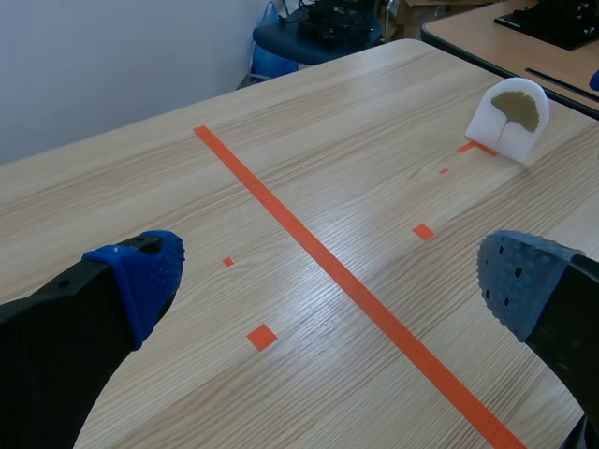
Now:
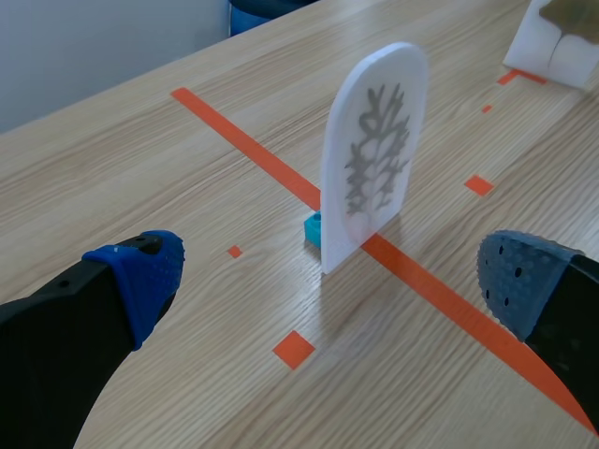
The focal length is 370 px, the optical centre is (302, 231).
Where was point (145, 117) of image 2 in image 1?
[171, 147]
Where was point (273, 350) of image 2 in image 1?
[247, 336]
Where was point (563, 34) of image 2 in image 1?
[508, 120]
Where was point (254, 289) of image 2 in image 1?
[239, 291]
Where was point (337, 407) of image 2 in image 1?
[287, 380]
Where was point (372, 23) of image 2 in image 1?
[366, 87]
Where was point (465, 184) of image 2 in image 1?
[413, 230]
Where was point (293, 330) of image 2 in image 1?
[263, 323]
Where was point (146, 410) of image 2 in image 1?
[150, 367]
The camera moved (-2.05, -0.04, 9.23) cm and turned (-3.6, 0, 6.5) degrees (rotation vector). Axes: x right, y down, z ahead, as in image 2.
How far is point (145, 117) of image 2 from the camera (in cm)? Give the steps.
Match in image 1: (171, 147)
Lens distortion: small
Without the rotation = (171, 147) rotated by (3.6, 0, -6.5) degrees = (159, 138)
Parallax in y = 138 − 117 = 21 px
Pixels from centre = 138 − 231 = -93 px
Depth = (focal length × move down − pixels from centre × move ahead) / parallax = (370 × (-0.04) − (-93) × 9.23) / 21 = (-14.8 − (-858.39)) / 21 = 843.59 / 21 = 40.2 cm
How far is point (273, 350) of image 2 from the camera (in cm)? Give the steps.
Match in image 1: (247, 336)
Lens distortion: small
Without the rotation = (247, 336) rotated by (3.6, 0, -6.5) degrees = (259, 317)
Parallax in y = 317 − 350 = -33 px
Pixels from centre = 317 − 231 = 86 px
Depth = (focal length × move down − pixels from centre × move ahead) / parallax = (370 × (-0.04) − 86 × 9.23) / (-33) = (-14.8 − 793.78) / (-33) = -808.58 / (-33) = 24.5 cm
